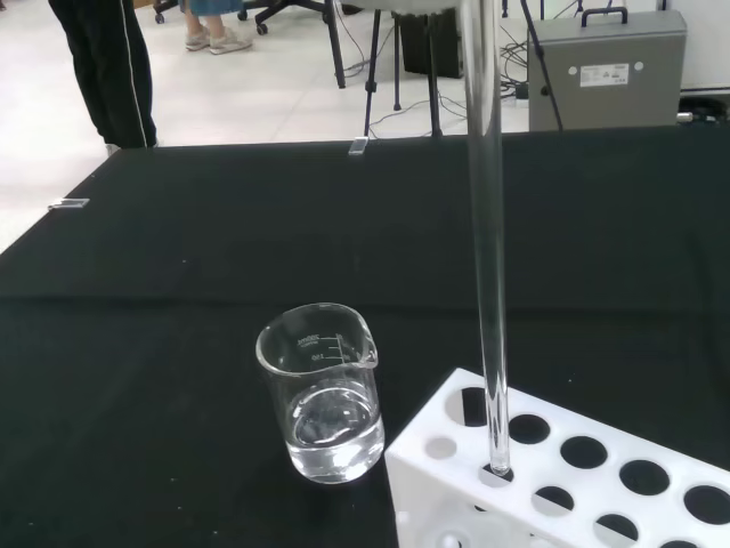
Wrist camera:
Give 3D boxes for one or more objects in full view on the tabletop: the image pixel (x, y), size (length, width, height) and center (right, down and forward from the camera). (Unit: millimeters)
- glass beaker: [319, 362], [66, 65, 98], [-25, 78, 445] mm

